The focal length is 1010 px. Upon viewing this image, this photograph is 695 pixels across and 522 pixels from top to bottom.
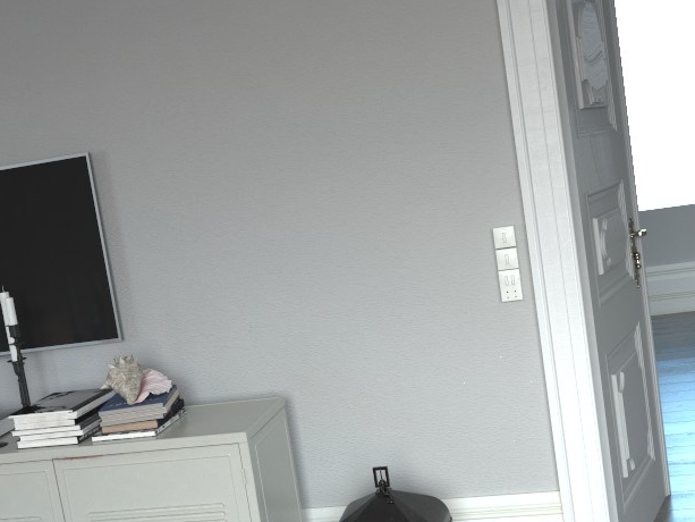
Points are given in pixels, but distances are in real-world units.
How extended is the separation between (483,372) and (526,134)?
28.1 inches

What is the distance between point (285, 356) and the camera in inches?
124

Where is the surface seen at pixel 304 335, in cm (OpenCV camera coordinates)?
(-13, 23, 312)

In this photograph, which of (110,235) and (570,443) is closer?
(570,443)

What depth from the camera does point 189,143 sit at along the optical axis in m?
3.12

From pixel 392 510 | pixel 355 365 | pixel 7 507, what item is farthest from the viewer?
pixel 355 365

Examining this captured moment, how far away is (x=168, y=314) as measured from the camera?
3.20m

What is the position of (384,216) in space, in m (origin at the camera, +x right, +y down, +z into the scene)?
(0.11, -0.13, 3.02)

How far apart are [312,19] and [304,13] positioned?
31mm

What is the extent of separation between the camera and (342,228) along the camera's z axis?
305 centimetres

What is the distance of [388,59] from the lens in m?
2.96

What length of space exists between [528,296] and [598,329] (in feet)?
0.99

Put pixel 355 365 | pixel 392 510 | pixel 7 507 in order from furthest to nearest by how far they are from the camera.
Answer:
pixel 355 365 → pixel 7 507 → pixel 392 510

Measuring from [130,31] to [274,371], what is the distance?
1.14 meters

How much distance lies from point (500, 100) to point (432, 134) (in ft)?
0.71

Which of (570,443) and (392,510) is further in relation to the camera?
(570,443)

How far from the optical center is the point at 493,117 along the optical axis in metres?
2.92

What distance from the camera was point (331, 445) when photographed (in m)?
3.14

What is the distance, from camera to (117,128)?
3160mm

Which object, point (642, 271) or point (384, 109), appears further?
point (642, 271)

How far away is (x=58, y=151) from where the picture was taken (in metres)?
3.21

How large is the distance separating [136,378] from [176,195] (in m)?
0.62

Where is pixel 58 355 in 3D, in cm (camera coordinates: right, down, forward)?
(-96, 31, 330)
